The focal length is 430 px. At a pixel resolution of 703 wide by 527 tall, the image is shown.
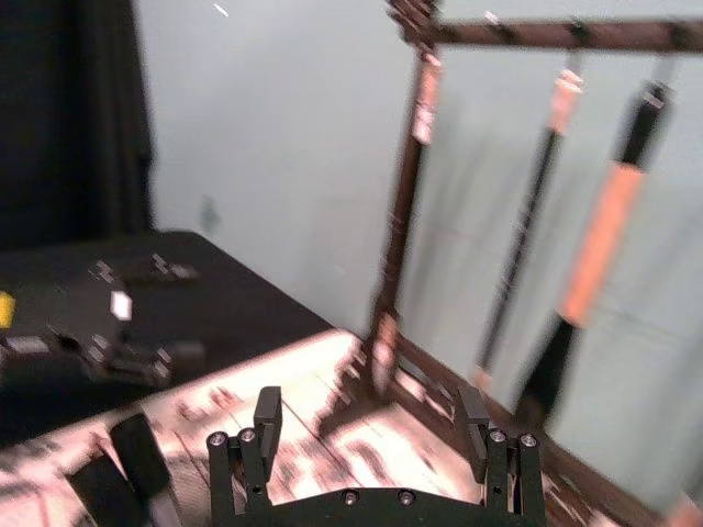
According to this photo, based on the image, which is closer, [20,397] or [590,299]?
[590,299]

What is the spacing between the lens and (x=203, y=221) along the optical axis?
3.114 ft

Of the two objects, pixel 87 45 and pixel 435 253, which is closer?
pixel 435 253

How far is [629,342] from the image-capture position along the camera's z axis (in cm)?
33.1

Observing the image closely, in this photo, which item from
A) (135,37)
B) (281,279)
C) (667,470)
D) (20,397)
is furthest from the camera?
(135,37)

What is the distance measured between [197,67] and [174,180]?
0.30m

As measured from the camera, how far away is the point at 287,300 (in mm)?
656

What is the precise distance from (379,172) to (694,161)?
29.9 centimetres

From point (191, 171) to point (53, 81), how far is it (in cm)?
28.9

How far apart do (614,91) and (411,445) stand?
339mm

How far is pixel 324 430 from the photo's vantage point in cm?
41.6

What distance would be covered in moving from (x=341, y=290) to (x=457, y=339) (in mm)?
196

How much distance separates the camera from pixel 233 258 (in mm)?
785

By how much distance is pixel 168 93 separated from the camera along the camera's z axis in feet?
3.21

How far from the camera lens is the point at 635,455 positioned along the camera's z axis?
34.0cm

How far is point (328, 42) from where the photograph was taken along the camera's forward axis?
53.5 centimetres

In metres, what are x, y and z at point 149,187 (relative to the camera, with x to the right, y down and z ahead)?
(-0.500, -0.193, 1.084)

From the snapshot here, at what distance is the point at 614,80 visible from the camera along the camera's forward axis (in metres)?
0.31

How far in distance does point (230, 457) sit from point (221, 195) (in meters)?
0.78

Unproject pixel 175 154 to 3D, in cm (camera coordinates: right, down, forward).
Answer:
(-40.8, -25.7, 101.2)

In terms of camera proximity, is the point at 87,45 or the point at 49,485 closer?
the point at 49,485

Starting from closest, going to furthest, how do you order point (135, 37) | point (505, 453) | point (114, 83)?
point (505, 453)
point (114, 83)
point (135, 37)

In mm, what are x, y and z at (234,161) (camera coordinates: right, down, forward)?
(-208, -185, 786)
